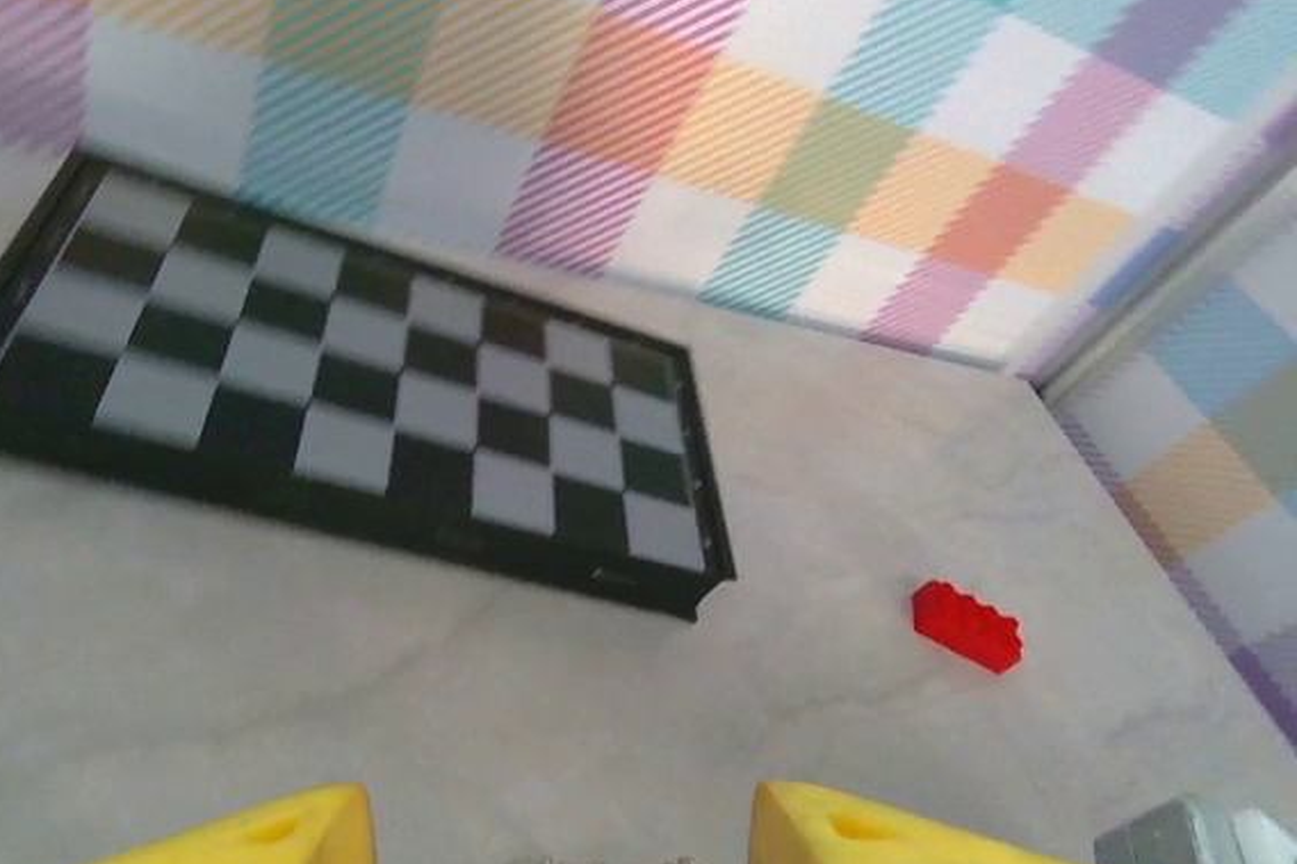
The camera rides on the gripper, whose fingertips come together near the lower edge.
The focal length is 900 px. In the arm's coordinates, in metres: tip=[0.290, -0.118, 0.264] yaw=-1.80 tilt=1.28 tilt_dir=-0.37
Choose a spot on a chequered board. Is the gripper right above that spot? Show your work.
Chequered board: pixel (194, 324)
Going straight down, the gripper lands: below the picture
Offset right in the picture ≈ -0.091 m
Offset up in the picture ≈ 0.303 m
Picture right, in the arm's axes = (cos(yaw), sin(yaw)) = (cos(-1.80), sin(-1.80)) = (-0.227, -0.974)
Picture up, in the arm's axes = (-sin(yaw), cos(yaw)) = (0.974, -0.227)
Move = offset right × picture right + offset up × picture up = -0.091 × (-0.227, -0.974) + 0.303 × (0.974, -0.227) = (0.316, 0.020) m
New position = tip + move = (0.290, -0.118) + (0.316, 0.020) = (0.606, -0.098) m
Distance to move = √(0.316² + 0.020²) = 0.317 m
Lined up (within 0.02 m)? 0.317 ≥ 0.02, so no
